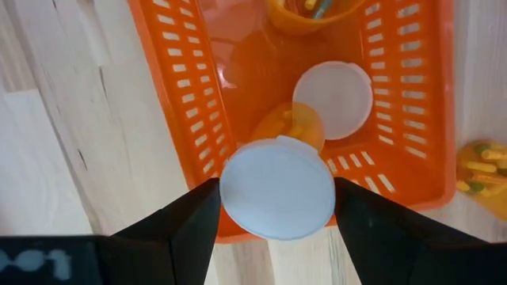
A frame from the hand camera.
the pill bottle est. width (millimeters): 40
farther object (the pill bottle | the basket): basket
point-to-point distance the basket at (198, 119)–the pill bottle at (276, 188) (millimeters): 55
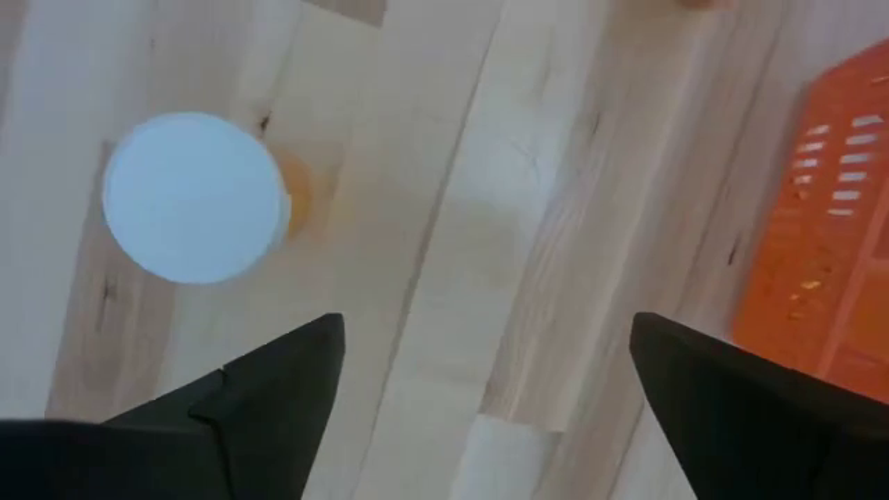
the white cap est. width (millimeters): 46
